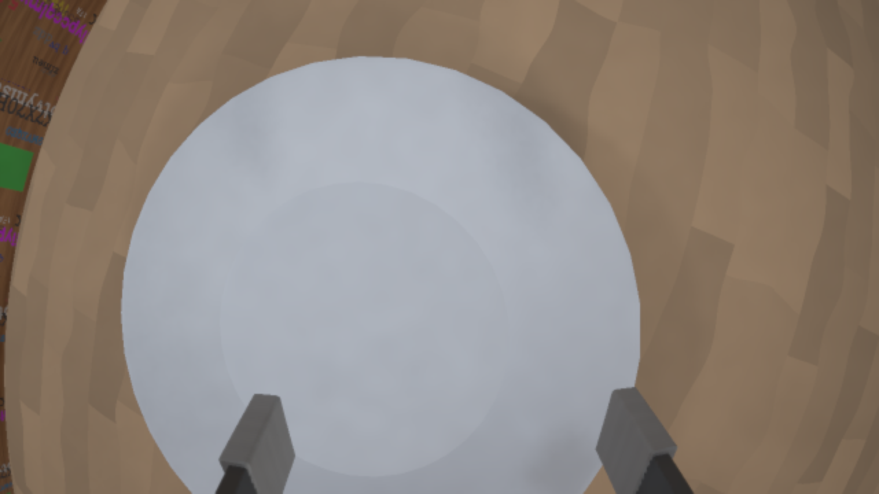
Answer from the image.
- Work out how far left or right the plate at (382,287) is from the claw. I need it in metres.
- left: 0.023 m
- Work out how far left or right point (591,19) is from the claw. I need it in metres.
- right: 0.072 m
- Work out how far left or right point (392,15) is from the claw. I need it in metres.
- left: 0.021 m
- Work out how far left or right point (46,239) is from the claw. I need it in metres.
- left: 0.253 m
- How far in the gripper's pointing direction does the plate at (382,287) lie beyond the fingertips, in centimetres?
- 6.6 cm
